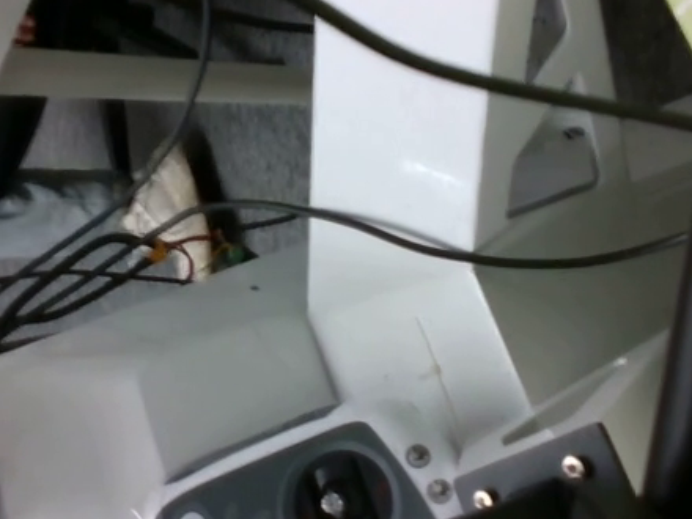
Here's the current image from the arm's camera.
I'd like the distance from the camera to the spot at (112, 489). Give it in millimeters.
The spot at (112, 489) sits about 550 millimeters away.
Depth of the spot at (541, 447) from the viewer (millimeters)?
The camera is 340 millimeters from the spot at (541, 447).
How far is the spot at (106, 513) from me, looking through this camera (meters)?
Looks like 0.547 meters.
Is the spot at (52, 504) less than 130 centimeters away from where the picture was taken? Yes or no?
Yes
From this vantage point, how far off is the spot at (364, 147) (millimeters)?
The depth is 517 millimeters.
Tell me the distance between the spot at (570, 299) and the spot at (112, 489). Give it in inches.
It's about 11.2 inches.
